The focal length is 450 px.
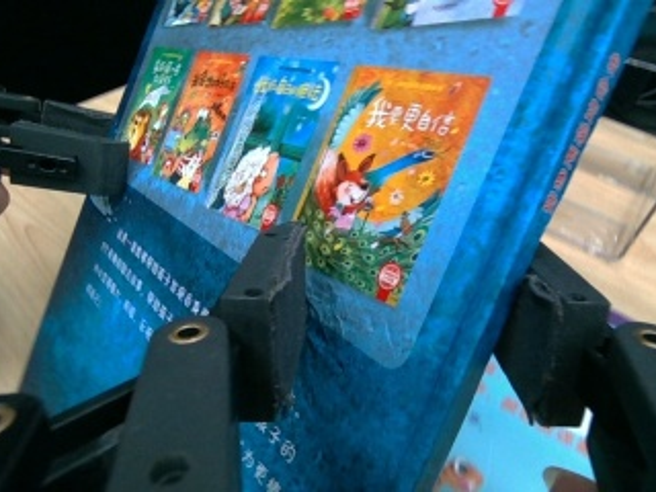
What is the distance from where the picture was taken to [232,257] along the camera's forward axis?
13.9cm

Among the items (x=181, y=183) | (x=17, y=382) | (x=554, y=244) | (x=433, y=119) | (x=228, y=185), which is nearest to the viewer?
(x=433, y=119)

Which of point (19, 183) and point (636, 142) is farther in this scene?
point (636, 142)

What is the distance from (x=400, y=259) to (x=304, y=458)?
0.048 m

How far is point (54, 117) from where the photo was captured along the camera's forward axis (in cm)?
22.6

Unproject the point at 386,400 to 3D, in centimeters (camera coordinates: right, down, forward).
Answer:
(1.2, 3.0, 8.6)

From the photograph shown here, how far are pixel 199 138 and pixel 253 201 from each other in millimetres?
52

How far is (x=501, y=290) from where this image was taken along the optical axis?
0.077 metres

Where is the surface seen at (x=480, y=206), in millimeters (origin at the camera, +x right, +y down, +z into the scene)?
(29, -7, 81)

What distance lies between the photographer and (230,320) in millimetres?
73

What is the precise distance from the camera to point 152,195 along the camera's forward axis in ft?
0.610

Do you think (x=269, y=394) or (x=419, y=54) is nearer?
(x=269, y=394)

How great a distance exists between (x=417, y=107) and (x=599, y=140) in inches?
16.11

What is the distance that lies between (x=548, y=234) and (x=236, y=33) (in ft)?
0.878

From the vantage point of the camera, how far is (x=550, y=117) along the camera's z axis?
0.076m

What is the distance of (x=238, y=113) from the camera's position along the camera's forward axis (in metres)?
0.160

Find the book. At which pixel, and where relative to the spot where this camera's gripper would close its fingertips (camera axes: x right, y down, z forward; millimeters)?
[386,154], offset (-3, -27, -14)

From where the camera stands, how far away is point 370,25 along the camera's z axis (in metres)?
0.114
